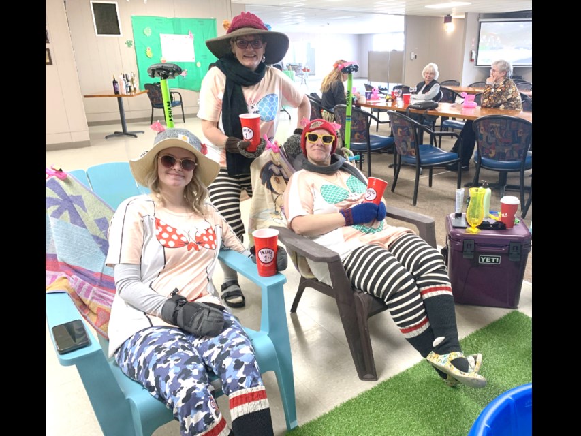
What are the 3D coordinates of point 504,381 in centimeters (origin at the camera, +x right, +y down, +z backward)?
(93, 71, -181)

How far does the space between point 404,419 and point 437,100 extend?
5.24 m

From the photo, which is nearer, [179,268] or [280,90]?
[179,268]

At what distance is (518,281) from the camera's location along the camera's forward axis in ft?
7.46

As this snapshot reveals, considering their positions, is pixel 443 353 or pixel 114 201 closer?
pixel 443 353

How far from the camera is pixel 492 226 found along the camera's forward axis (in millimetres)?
2264

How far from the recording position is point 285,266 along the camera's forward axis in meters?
1.63

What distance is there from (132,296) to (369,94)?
5.27m

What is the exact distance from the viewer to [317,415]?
5.53 ft

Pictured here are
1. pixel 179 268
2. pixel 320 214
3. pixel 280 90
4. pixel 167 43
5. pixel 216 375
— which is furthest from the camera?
pixel 167 43

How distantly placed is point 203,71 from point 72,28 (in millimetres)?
2877

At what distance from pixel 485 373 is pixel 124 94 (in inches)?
297

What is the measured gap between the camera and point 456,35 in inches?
509

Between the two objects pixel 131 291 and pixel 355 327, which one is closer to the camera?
pixel 131 291

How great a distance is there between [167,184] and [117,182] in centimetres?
58

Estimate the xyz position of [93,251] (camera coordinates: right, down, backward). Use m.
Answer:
(-0.80, 0.14, -1.69)

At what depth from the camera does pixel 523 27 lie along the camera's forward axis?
39.3 feet

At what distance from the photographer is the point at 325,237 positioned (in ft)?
6.40

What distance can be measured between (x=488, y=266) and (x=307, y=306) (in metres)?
1.03

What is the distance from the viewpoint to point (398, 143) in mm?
4192

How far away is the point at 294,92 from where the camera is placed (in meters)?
2.39

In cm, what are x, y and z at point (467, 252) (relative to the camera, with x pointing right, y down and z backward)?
(96, 19, -224)

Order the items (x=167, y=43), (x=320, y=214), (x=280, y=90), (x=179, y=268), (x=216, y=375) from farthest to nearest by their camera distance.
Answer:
1. (x=167, y=43)
2. (x=280, y=90)
3. (x=320, y=214)
4. (x=179, y=268)
5. (x=216, y=375)
